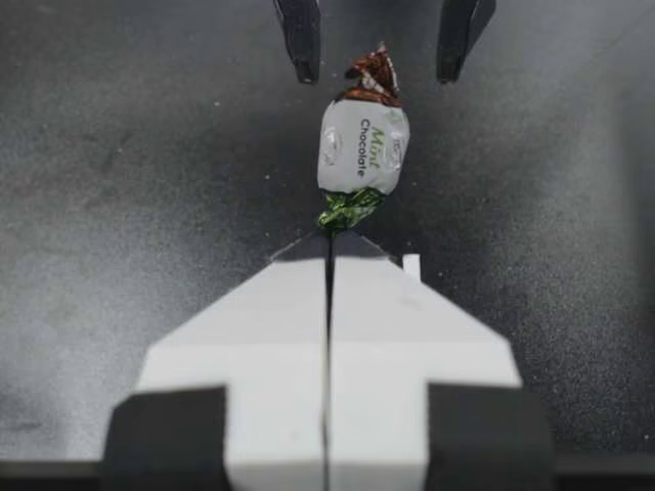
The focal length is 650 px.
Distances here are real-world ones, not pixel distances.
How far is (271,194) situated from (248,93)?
0.079 meters

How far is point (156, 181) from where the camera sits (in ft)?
1.324

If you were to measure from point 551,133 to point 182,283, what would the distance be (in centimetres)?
24.0

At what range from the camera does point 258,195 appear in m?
0.395

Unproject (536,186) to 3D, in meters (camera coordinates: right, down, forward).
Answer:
(0.126, -0.040, 0.386)

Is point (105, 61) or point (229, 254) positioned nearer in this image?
point (229, 254)

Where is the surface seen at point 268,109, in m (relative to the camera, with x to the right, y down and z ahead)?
(-0.036, -0.094, 0.421)

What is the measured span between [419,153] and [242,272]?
130 mm

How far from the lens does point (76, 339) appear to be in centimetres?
36.3

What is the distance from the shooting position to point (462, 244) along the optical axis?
14.68 inches

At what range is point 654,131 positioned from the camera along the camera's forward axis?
15.61 inches

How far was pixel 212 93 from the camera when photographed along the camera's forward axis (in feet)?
1.409

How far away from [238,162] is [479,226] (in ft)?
0.496

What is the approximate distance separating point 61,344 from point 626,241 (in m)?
0.322

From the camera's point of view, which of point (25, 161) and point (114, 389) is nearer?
point (114, 389)

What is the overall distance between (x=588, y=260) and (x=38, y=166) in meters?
0.339

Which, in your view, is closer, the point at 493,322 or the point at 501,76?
the point at 493,322

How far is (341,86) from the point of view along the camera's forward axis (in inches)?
16.74

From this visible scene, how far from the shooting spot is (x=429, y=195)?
0.388 m

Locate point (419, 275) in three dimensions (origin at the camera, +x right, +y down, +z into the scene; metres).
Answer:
(0.053, 0.012, 0.365)

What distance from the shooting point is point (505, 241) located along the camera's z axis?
0.372 meters
